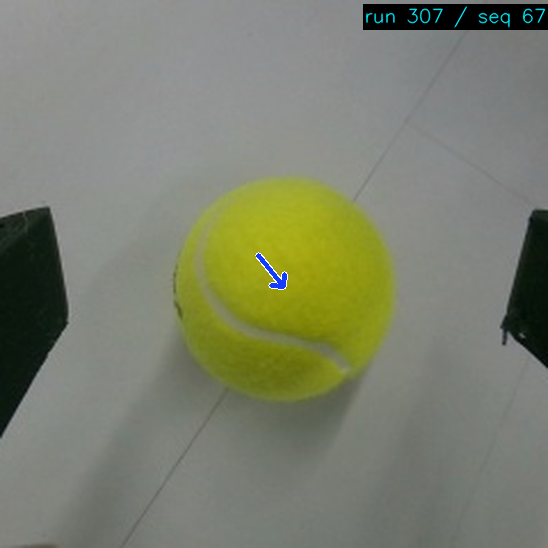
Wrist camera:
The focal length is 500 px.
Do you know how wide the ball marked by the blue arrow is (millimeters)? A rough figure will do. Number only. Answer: 60
